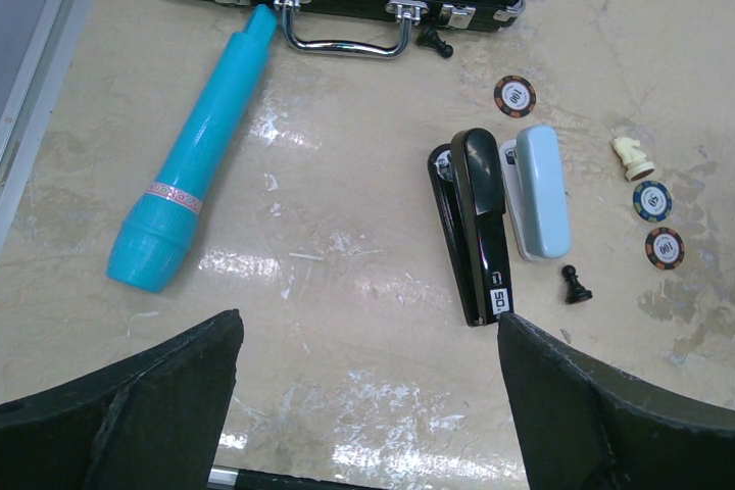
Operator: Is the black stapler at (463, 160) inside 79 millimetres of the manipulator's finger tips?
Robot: no
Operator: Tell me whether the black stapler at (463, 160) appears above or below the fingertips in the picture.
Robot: above
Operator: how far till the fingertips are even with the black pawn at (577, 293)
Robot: roughly 5.2 inches
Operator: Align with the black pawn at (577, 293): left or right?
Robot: right
